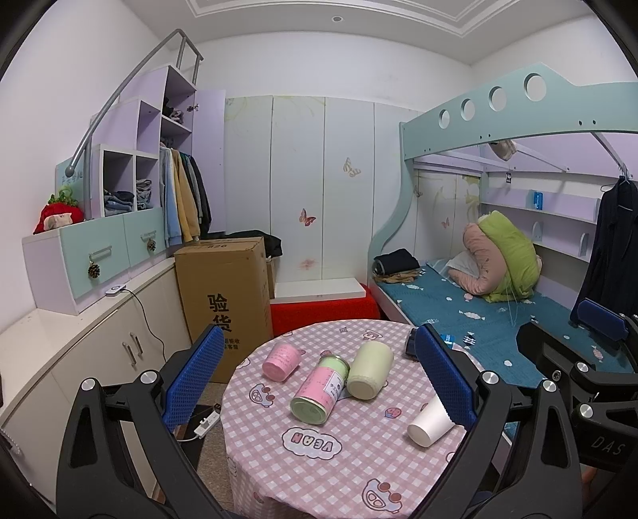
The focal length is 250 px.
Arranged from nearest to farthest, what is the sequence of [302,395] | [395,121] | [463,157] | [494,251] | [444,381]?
1. [444,381]
2. [302,395]
3. [494,251]
4. [463,157]
5. [395,121]

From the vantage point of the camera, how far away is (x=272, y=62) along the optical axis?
1514 millimetres

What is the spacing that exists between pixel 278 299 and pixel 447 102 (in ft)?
5.485

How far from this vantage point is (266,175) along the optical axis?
1.746 metres

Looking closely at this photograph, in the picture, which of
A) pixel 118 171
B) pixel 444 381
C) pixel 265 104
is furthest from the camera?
pixel 265 104

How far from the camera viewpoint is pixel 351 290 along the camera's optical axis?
5.724 feet

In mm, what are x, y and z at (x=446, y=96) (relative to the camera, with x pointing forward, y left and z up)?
(1733, -1203, 1529)

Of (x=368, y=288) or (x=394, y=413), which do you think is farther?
(x=368, y=288)

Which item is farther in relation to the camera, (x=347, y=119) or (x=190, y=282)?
(x=347, y=119)

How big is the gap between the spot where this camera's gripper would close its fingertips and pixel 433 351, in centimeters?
6.3

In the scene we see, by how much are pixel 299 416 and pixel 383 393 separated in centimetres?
17.6

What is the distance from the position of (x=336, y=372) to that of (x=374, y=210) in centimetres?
166.0

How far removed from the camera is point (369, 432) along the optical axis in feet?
1.086

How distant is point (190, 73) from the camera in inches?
54.29

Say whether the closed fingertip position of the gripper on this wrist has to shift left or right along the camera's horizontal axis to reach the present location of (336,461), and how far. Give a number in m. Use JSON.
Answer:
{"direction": "right", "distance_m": 0.026}

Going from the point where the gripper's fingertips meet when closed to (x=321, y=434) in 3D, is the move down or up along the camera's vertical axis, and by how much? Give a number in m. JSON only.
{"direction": "down", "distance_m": 0.266}

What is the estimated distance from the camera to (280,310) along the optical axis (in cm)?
156.7

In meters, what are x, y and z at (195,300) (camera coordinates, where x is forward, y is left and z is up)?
(1.162, 0.652, -0.228)

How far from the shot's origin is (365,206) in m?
1.898

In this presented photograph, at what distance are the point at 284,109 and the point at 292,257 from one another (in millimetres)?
1182

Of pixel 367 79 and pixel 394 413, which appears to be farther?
pixel 367 79

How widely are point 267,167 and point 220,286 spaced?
3.313 feet

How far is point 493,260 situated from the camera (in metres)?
1.331

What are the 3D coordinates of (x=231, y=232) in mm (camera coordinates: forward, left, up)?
(1810, 684, 187)

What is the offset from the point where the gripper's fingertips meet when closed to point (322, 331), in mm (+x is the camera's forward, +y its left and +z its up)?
(543, -8, -177)

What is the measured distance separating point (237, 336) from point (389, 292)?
40.67 inches

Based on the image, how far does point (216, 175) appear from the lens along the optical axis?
162.8 cm
